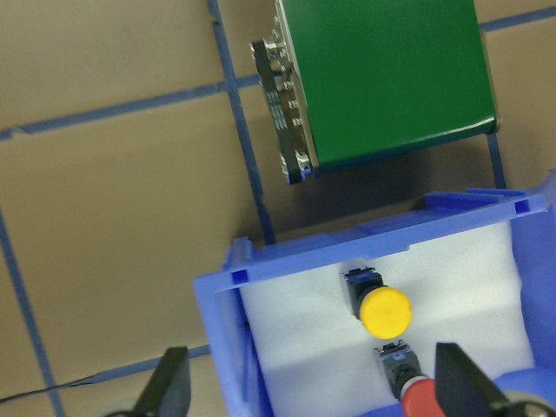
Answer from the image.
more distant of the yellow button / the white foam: the white foam
